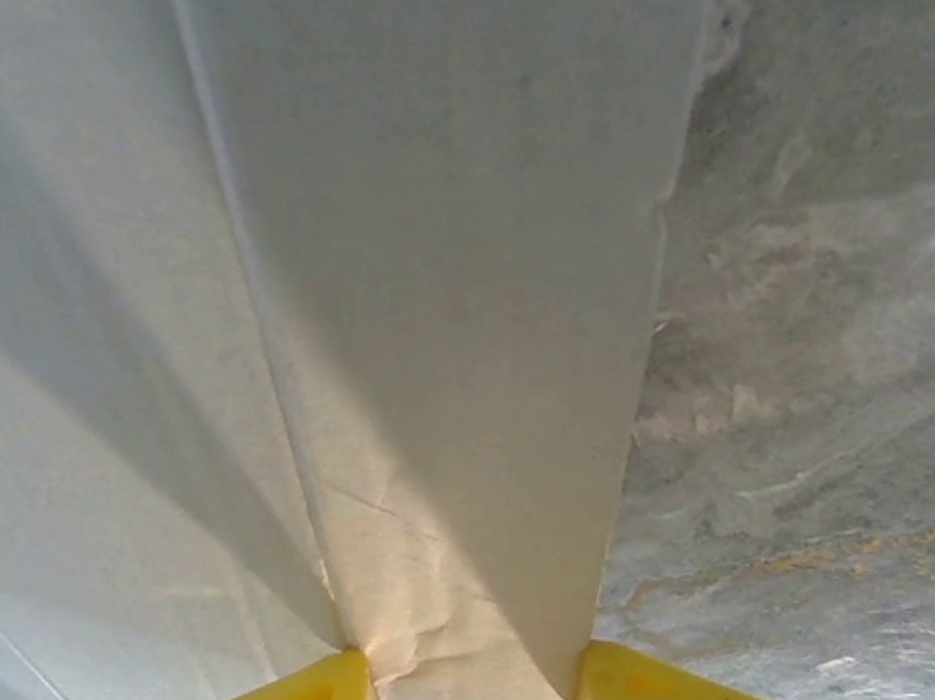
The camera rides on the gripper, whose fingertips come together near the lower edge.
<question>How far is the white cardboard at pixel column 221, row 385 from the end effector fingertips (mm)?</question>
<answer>Roughly 48 millimeters.</answer>
